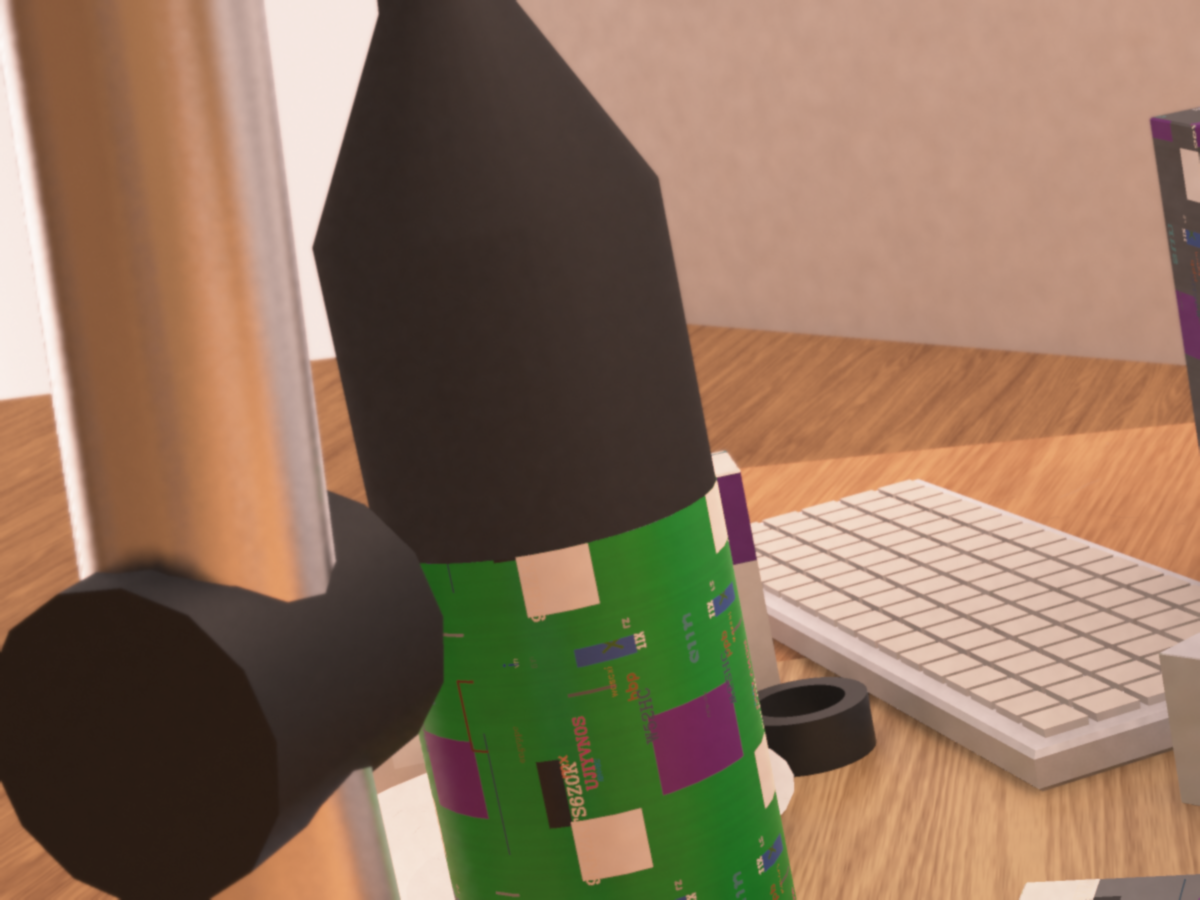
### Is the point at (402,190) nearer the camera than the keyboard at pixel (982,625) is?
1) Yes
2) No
1) Yes

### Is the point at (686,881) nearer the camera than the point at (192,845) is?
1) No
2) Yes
1) No

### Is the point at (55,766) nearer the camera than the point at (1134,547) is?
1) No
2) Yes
2) Yes

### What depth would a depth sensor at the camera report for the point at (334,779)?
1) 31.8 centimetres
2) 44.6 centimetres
2) 44.6 centimetres

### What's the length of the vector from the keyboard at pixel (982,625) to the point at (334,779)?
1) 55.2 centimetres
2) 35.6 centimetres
1) 55.2 centimetres

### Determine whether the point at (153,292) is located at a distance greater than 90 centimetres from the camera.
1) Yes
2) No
2) No

